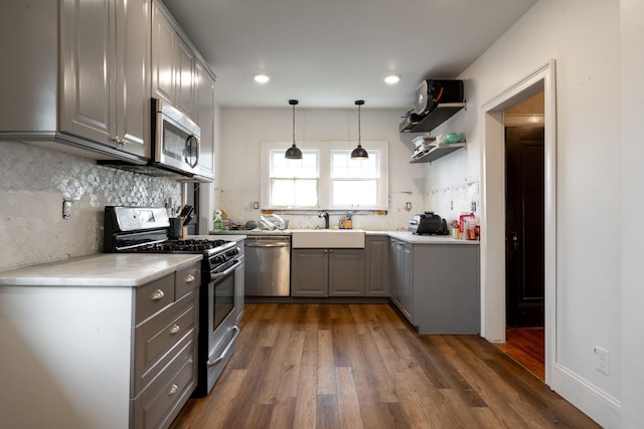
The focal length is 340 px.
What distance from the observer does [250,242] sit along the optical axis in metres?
4.13

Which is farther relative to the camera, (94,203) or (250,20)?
(250,20)

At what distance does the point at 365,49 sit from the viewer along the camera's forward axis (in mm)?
3010

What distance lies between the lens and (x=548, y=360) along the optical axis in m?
2.20

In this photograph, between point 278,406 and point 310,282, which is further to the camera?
point 310,282

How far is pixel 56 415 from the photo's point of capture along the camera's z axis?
131 centimetres

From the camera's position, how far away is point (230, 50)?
3.06 metres

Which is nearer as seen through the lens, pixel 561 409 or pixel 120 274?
pixel 120 274

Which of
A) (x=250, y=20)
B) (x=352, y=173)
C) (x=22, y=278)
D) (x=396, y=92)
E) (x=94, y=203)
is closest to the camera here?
(x=22, y=278)

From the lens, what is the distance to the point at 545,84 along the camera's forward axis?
2244 millimetres

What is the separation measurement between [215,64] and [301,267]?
241 centimetres

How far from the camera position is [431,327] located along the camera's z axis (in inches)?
124

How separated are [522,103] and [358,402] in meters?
3.06

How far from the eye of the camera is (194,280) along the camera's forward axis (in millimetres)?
1922

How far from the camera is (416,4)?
237 centimetres

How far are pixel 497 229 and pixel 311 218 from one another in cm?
247

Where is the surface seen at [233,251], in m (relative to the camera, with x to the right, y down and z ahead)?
(-0.68, 0.29, 2.63)

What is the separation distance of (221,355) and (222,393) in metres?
0.25

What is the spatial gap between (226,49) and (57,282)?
2460 mm

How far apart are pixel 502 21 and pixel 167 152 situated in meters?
2.63

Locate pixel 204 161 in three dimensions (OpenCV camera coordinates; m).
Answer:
(-1.04, -0.47, 3.00)

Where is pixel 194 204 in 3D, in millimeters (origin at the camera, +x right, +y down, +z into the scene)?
(-1553, -123, 4148)

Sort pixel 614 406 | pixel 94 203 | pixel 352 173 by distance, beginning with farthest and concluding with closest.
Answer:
1. pixel 352 173
2. pixel 94 203
3. pixel 614 406
